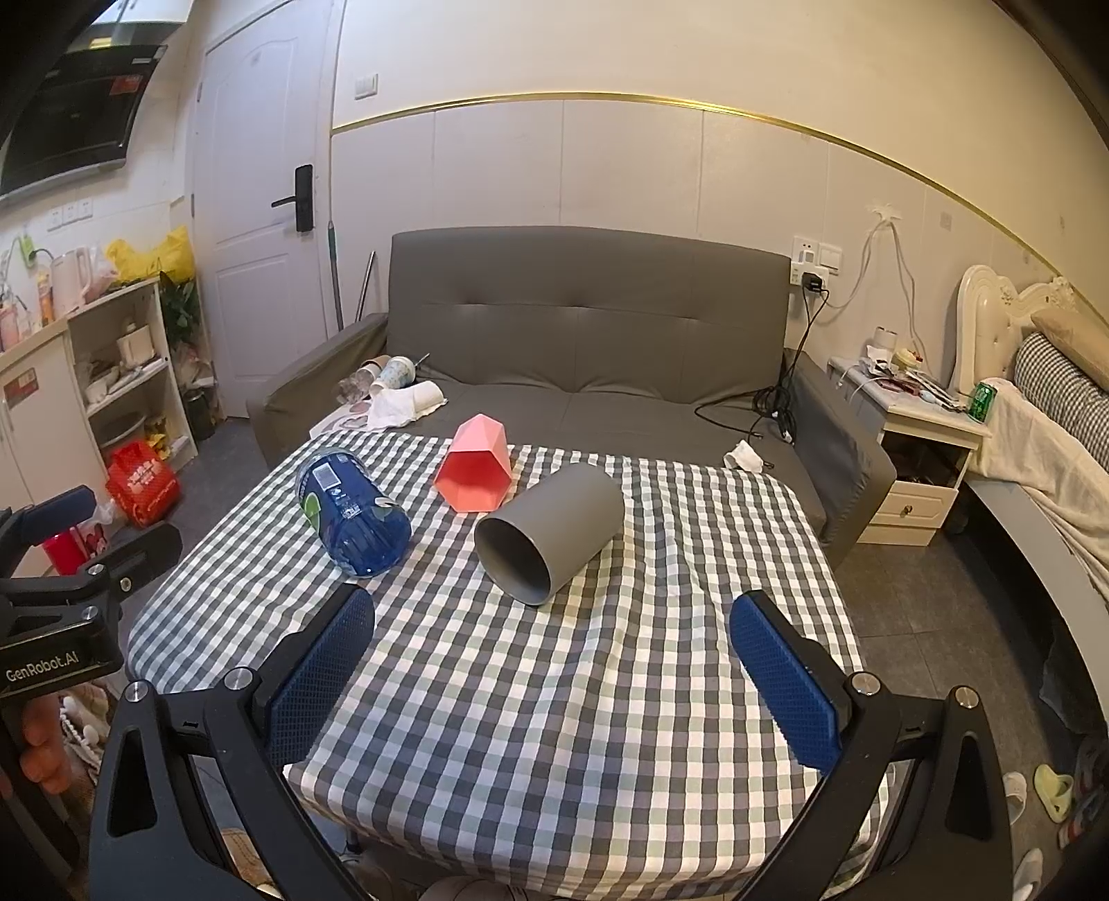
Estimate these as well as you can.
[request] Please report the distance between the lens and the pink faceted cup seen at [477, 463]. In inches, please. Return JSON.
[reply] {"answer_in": 15}
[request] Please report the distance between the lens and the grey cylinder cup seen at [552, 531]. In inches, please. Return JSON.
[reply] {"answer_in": 11}
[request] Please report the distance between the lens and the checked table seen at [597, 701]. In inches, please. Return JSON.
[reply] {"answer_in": 9}
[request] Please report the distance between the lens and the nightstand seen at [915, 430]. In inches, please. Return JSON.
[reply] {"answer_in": 33}
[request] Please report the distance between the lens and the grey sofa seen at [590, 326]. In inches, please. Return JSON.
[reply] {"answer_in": 43}
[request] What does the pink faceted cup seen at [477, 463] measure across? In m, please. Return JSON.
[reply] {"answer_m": 0.06}
